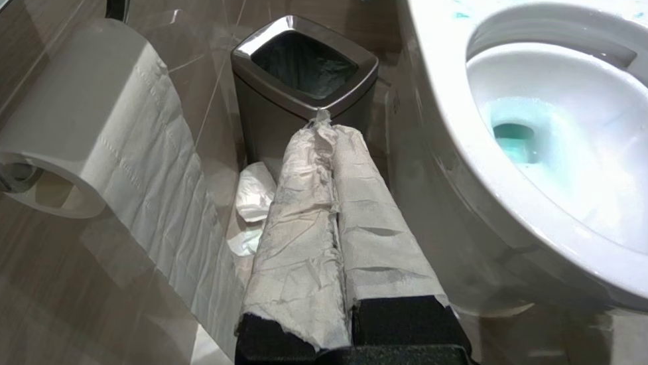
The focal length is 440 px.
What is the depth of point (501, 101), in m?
0.689
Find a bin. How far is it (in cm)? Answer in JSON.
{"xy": [306, 70], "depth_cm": 82.2}
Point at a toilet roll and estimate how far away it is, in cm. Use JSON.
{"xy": [96, 129], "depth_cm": 22.0}
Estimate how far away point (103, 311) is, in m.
0.415
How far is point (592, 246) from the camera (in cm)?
37.5
